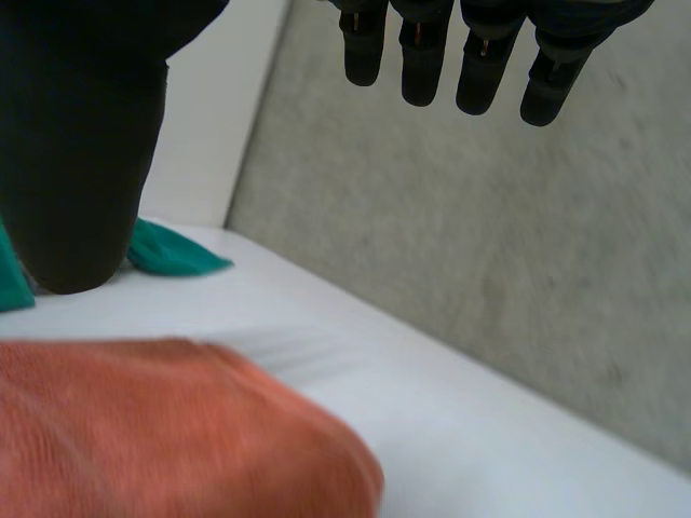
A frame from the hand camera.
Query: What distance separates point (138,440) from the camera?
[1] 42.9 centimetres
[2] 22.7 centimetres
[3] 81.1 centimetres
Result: [2]
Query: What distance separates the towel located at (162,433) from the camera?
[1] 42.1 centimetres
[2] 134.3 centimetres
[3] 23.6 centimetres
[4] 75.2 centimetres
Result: [3]
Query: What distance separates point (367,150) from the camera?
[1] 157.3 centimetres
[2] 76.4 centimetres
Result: [2]
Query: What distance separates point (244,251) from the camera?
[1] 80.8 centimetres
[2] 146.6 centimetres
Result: [1]
